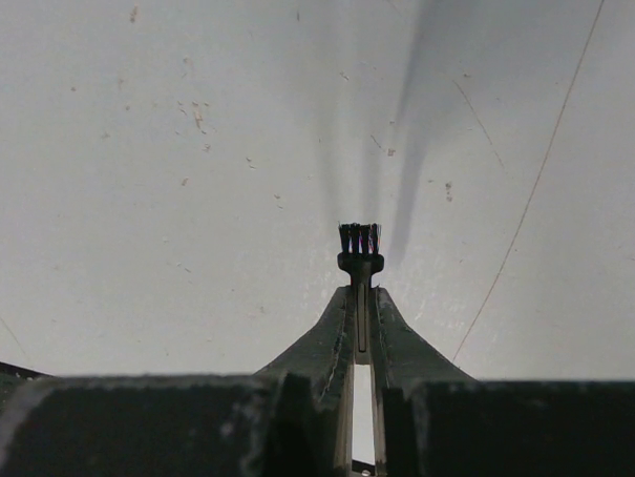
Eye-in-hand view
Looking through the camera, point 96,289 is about 24.2cm away.
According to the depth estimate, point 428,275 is 18.8cm from the camera.
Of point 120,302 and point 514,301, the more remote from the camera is point 120,302.
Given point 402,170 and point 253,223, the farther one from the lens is point 253,223.
